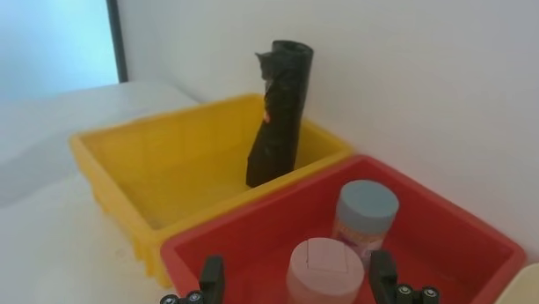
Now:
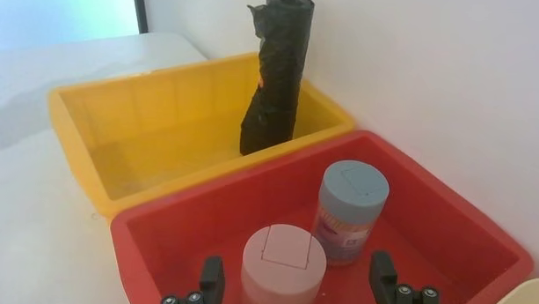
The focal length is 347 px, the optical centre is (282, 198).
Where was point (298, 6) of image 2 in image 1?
[301, 52]
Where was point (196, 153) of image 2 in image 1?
[205, 188]
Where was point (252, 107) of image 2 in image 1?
[259, 141]
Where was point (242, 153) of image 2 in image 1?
[248, 184]
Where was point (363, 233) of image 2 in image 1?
[378, 242]
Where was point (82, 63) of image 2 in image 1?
[77, 111]
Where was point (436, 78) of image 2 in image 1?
[423, 106]
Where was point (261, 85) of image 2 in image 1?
[267, 121]
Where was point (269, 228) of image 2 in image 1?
[307, 242]
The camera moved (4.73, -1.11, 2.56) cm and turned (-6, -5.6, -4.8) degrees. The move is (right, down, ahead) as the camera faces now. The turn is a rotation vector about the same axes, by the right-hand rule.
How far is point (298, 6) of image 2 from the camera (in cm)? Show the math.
Same point in image 1: (301, 52)
Lens distortion: small
Without the rotation = (301, 52) rotated by (6, 5.6, 4.8) degrees = (352, 9)
Disparity in x = 352 - 298 = 54 px
Pixels from centre = 352 - 282 = 70 px
Depth = (focal length · move right - pixels from centre · move ahead) / disparity = (347 · 4.73 - 70 · 2.56) / 54 = (1641.31 - 179.2) / 54 = 1462.11 / 54 = 27.1 cm
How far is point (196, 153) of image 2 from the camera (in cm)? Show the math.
Same point in image 1: (205, 188)
Lens distortion: small
Without the rotation = (205, 188) rotated by (6, 5.6, 4.8) degrees = (242, 147)
Disparity in x = 242 - 196 = 46 px
Pixels from centre = 242 - 282 = -40 px
Depth = (focal length · move right - pixels from centre · move ahead) / disparity = (347 · 4.73 - (-40) · 2.56) / 46 = (1641.31 - (-102.4)) / 46 = 1743.71 / 46 = 37.9 cm
